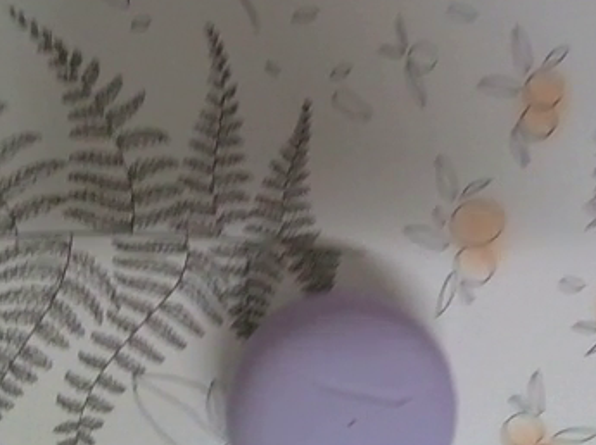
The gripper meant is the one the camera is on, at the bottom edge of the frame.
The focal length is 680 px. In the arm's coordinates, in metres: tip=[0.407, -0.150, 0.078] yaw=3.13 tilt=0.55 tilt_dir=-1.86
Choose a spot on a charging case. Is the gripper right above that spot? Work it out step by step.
Charging case: at (341, 407)
Spot straight below the gripper: (281, 385)
Offset right in the picture ≈ 0.012 m
Offset up in the picture ≈ -0.005 m
Picture right, in the arm's axes = (cos(yaw), sin(yaw)) = (cos(3.13), sin(3.13)) = (-1.000, 0.012)
Picture up, in the arm's axes = (-sin(yaw), cos(yaw)) = (-0.012, -1.000)
Move = offset right · picture right + offset up · picture up = 0.012 · (-1.000, 0.012) + (-0.005) · (-0.012, -1.000) = (-0.012, 0.005) m
Target = tip + move = (0.407, -0.150) + (-0.012, 0.005) = (0.395, -0.145) m
Distance to move = √((-0.012)² + 0.005²) = 0.013 m
Lined up (within 0.02 m)? 0.013 < 0.02, so yes
